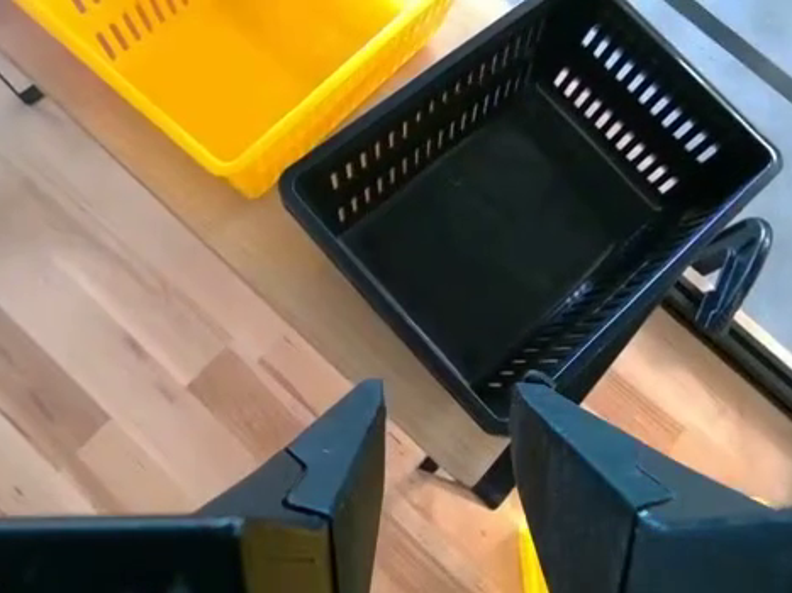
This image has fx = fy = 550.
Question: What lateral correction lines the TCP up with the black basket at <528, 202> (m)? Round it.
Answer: Right: 0.05 m

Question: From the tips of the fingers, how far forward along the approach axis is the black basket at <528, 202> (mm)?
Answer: 164 mm

